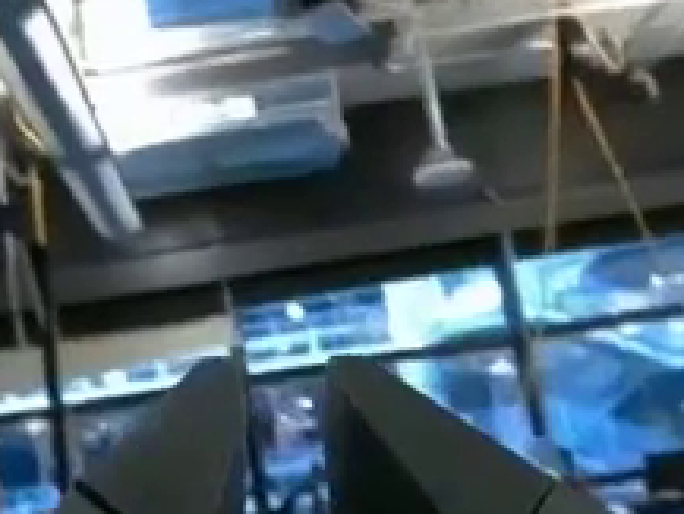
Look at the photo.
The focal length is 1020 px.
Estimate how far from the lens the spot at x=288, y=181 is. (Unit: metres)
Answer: 4.7
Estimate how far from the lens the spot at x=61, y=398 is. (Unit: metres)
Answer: 4.3
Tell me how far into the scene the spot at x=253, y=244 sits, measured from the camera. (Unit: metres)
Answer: 4.6
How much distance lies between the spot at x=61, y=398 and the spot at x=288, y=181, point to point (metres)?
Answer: 1.4
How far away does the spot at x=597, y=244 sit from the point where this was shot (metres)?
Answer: 4.5
